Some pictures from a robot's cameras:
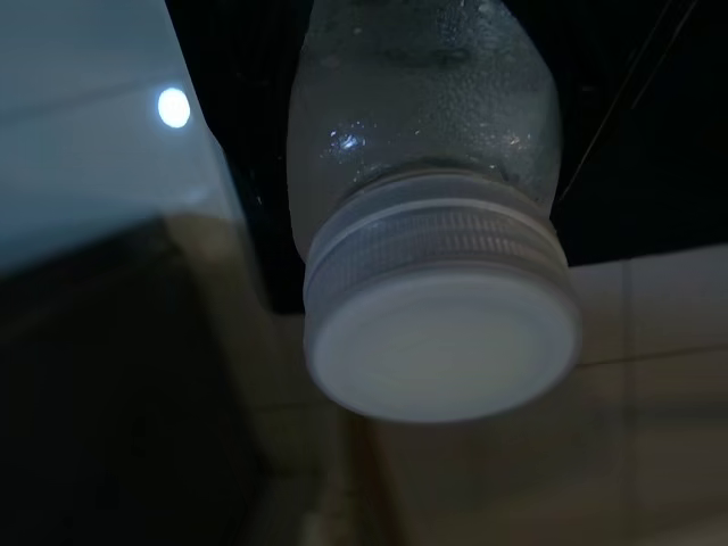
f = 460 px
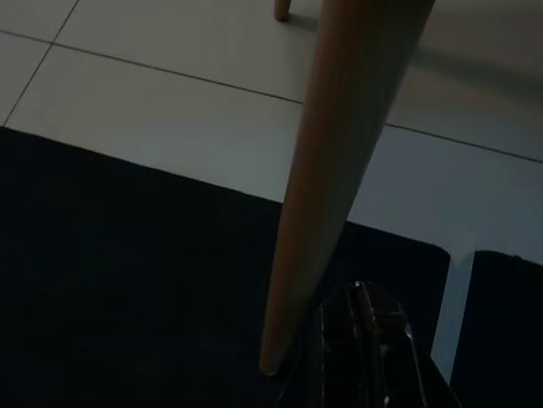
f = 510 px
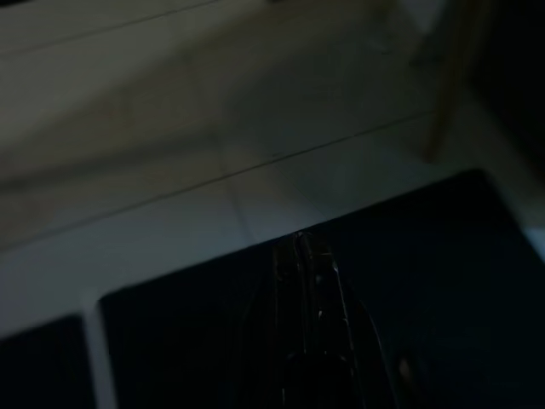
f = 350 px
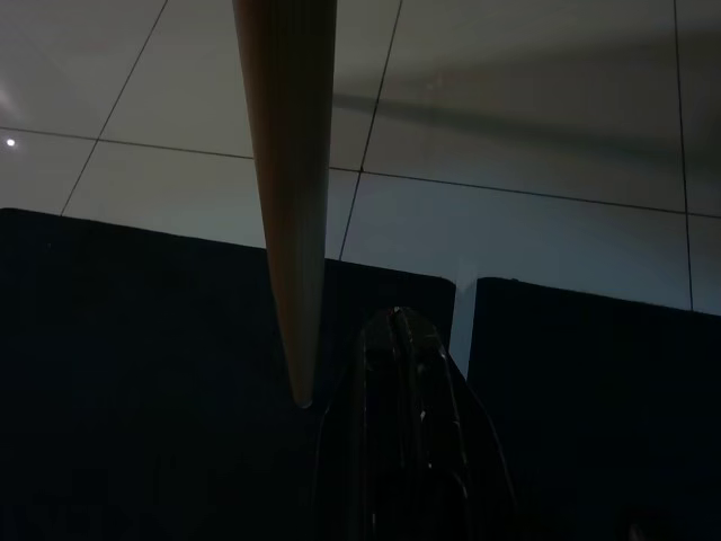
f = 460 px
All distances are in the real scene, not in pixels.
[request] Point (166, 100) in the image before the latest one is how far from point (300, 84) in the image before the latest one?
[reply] 35.3cm
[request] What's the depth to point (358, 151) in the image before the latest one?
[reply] 85.3cm
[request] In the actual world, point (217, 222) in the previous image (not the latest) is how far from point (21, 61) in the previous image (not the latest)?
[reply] 70.7cm
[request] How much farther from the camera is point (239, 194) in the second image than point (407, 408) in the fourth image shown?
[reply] 74.0cm
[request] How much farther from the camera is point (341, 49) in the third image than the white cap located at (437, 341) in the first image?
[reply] 89.8cm
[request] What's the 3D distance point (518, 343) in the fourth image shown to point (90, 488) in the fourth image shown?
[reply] 70.7cm
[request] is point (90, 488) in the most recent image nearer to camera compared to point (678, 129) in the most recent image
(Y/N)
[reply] Y
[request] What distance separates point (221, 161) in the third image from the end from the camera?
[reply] 84.3cm
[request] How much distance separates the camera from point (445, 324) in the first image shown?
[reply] 6.4cm
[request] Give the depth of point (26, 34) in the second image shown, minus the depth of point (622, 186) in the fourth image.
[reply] 17.7cm
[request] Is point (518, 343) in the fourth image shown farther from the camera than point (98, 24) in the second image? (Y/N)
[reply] N
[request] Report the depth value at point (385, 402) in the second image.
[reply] 6.9cm
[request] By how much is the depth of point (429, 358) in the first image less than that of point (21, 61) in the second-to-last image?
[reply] 86.0cm
